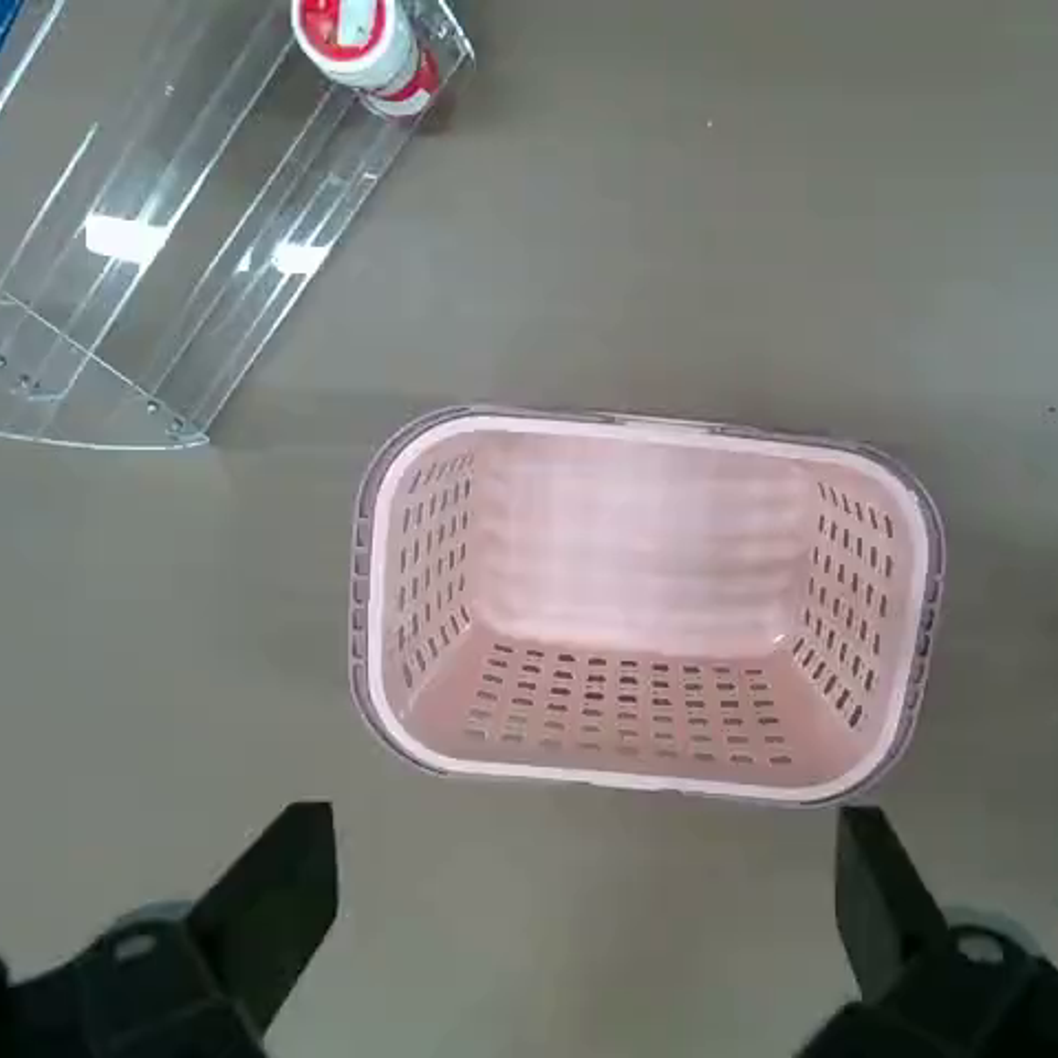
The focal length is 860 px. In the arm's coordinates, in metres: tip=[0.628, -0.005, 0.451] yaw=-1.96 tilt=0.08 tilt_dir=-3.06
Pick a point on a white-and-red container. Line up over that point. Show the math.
White-and-red container: at (364, 45)
Spot straight below the gripper: (612, 489)
Offset right in the picture ≈ -0.124 m
Offset up in the picture ≈ 0.243 m
Picture right, in the arm's axes = (cos(yaw), sin(yaw)) = (cos(-1.96), sin(-1.96)) = (-0.379, -0.925)
Picture up, in the arm's axes = (-sin(yaw), cos(yaw)) = (0.925, -0.379)
Move = offset right · picture right + offset up · picture up = -0.124 · (-0.379, -0.925) + 0.243 · (0.925, -0.379) = (0.272, 0.023) m
New position = tip + move = (0.628, -0.005) + (0.272, 0.023) = (0.900, 0.018) m
Length of the move = √(0.272² + 0.023²) = 0.273 m
Already lined up (within 0.02 m)? 0.273 ≥ 0.02, so no
